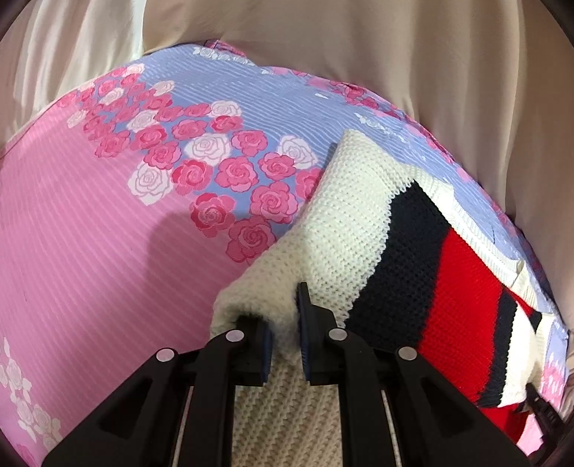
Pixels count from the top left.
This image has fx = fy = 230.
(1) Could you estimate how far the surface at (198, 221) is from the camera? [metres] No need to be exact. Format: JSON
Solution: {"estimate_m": 0.14}
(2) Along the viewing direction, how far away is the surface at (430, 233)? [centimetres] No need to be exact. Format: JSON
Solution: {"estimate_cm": 16}
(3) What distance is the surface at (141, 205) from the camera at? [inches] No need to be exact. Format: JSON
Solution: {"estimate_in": 5}
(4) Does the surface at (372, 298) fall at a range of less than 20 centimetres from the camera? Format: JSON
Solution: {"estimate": true}
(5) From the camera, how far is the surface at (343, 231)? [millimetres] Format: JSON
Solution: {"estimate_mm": 139}
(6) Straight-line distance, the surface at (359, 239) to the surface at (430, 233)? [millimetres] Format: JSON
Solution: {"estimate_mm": 77}
